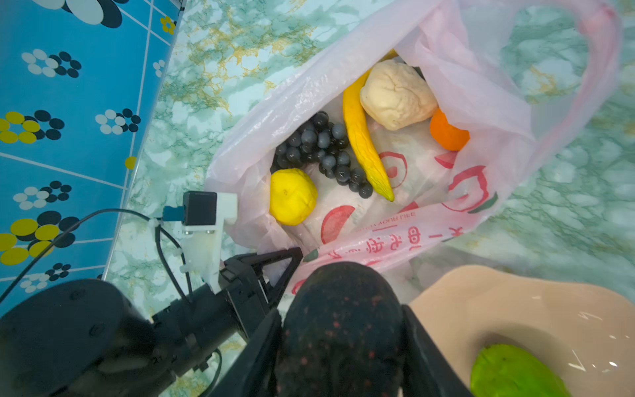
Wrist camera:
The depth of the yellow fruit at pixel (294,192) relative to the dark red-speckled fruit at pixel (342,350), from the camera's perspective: farther.
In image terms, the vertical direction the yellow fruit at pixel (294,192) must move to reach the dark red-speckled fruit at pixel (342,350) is down.
